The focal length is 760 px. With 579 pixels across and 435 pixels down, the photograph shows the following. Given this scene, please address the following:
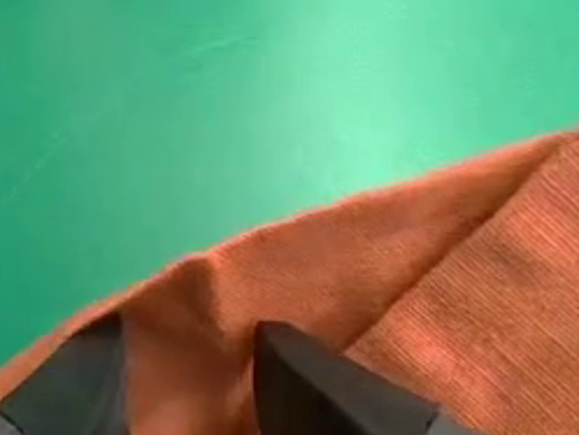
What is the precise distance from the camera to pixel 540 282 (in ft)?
0.368

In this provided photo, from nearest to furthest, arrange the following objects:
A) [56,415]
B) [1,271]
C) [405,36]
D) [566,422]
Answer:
1. [56,415]
2. [566,422]
3. [1,271]
4. [405,36]

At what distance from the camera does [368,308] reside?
0.384ft

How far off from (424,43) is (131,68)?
0.134m

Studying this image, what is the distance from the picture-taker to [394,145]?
0.340 m

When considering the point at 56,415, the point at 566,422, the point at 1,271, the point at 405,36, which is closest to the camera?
the point at 56,415

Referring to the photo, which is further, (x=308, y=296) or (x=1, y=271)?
(x=1, y=271)

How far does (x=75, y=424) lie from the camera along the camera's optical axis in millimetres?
69

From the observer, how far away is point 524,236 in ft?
0.373

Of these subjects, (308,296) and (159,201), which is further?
(159,201)

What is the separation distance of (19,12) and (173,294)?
0.295 meters

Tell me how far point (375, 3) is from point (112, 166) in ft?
0.489

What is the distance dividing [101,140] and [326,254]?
0.234m

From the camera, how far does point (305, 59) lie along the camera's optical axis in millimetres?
357

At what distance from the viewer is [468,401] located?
0.109 metres

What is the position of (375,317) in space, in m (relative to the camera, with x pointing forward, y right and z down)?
(0.117, 0.012, 0.015)

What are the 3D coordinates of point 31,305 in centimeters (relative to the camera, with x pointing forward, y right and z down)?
(29.1, -10.4, 3.6)

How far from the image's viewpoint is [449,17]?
1.226ft

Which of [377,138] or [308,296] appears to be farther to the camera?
[377,138]

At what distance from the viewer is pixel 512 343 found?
0.362ft

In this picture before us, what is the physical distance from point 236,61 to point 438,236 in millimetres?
250

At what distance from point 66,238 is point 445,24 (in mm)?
200

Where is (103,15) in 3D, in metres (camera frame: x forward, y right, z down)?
(0.360, -0.091, -0.099)
